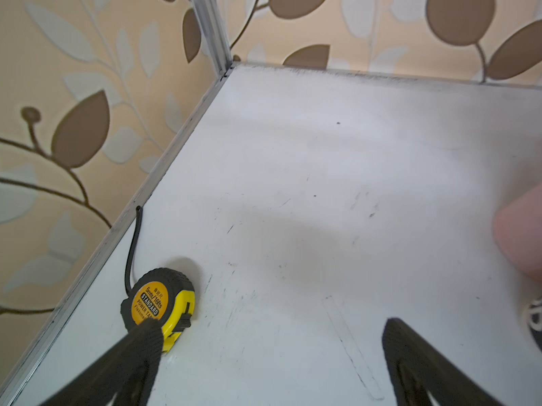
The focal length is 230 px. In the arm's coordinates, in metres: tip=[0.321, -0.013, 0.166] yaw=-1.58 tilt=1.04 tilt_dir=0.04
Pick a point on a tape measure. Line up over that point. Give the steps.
Tape measure: pixel (162, 295)
Spot straight below the gripper: (286, 349)
Gap right in the picture: about -0.125 m
Gap up in the picture: about 0.046 m
Picture right, in the arm's axes = (cos(yaw), sin(yaw)) = (cos(-1.58), sin(-1.58)) = (-0.009, -1.000)
Picture up, in the arm's axes = (-sin(yaw), cos(yaw)) = (1.000, -0.009)
Move = gap right * picture right + gap up * picture up = -0.125 * (-0.009, -1.000) + 0.046 * (1.000, -0.009) = (0.047, 0.125) m
Goal = tip + move = (0.321, -0.013) + (0.047, 0.125) = (0.368, 0.112) m
Distance to move = sqrt(0.047^2 + 0.125^2) = 0.134 m
Lined up before moving (within 0.02 m)? 0.134 >= 0.02, so no
